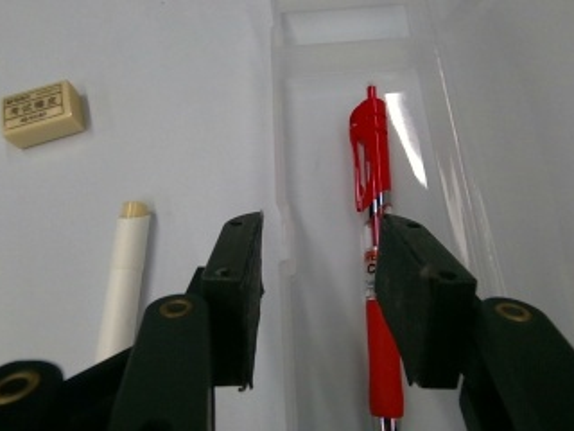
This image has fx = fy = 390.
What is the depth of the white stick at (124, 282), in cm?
14.5
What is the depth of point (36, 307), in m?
0.159
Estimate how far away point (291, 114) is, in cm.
18.2
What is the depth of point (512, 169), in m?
0.165
